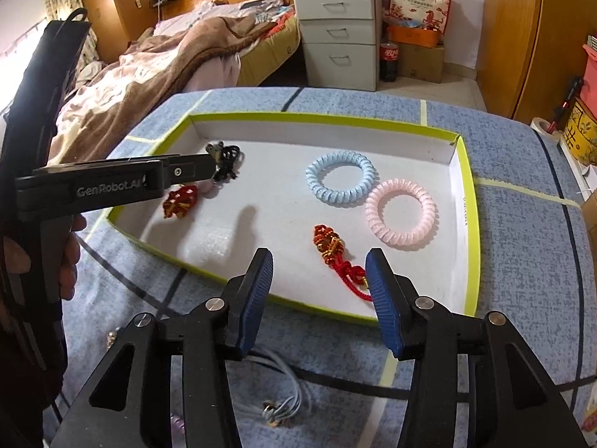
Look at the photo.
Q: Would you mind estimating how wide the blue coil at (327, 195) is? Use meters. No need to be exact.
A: About 0.05 m.
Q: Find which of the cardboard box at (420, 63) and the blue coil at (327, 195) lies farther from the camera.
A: The cardboard box.
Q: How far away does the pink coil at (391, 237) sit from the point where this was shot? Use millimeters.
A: About 157 mm.
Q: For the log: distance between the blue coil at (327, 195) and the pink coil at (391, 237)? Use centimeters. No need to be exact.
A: About 6 cm.
